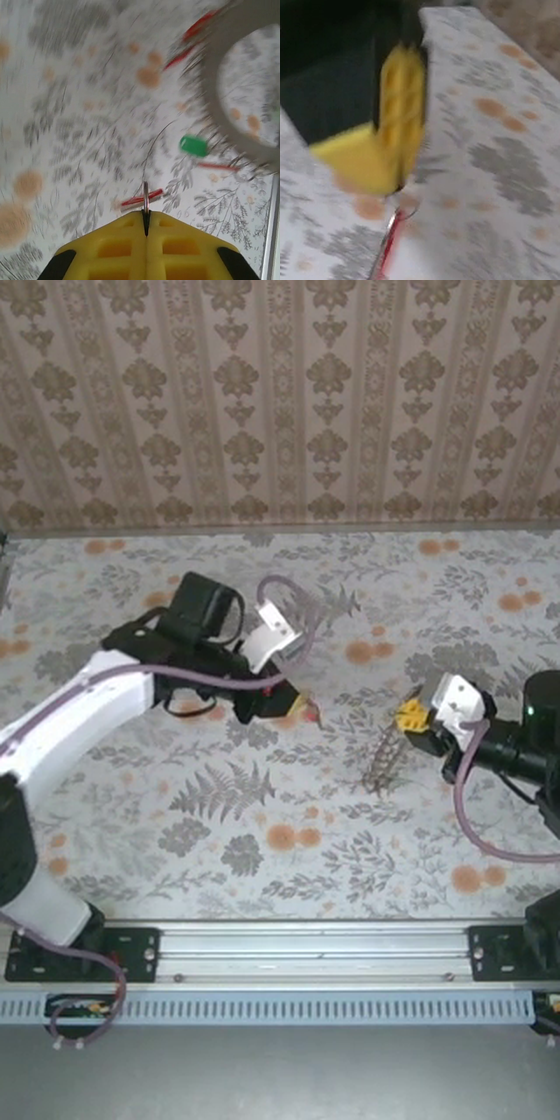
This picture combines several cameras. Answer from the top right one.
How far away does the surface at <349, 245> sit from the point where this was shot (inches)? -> 16.5 inches.
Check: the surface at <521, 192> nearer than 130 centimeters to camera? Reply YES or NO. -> YES.
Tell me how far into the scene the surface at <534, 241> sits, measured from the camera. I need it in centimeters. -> 47.5 centimeters.
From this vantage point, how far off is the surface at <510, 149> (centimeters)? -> 58.5 centimeters.
